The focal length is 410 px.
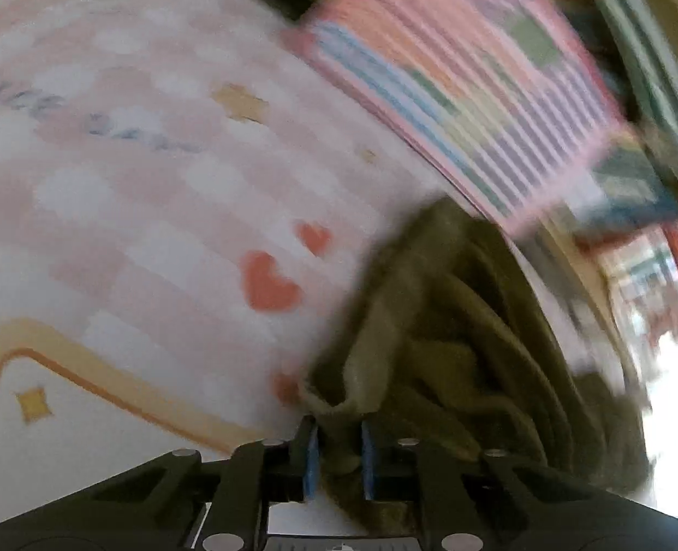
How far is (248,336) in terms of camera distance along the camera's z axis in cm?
17.7

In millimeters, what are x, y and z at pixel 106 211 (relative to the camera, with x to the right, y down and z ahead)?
(-98, -30, 155)

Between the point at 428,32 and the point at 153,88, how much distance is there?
23.0cm

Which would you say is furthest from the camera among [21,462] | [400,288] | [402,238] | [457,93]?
[457,93]

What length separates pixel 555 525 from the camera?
0.181 ft

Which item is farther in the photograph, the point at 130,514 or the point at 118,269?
the point at 118,269

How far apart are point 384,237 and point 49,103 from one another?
0.718 ft

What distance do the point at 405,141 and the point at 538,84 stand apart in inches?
5.88

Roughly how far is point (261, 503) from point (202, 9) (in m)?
0.33

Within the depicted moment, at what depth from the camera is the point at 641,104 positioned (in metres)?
0.33

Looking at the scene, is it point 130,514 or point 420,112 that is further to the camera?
point 420,112

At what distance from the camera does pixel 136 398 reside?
13.3 centimetres

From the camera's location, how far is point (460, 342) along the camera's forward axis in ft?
0.78

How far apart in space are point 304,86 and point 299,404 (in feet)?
0.76

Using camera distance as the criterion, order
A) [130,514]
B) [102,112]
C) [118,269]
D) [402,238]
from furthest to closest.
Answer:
1. [402,238]
2. [102,112]
3. [118,269]
4. [130,514]

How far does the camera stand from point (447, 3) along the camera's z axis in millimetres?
290

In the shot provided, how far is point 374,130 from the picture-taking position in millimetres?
329

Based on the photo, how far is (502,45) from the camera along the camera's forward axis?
1.028 feet

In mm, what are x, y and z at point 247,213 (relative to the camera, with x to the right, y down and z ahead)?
(-47, -32, 206)

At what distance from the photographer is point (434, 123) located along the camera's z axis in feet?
1.14

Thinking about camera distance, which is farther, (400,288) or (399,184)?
(399,184)

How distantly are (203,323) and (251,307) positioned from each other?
2.6 cm

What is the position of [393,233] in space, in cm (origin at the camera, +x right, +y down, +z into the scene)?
(3.8, -2.9, 28.5)
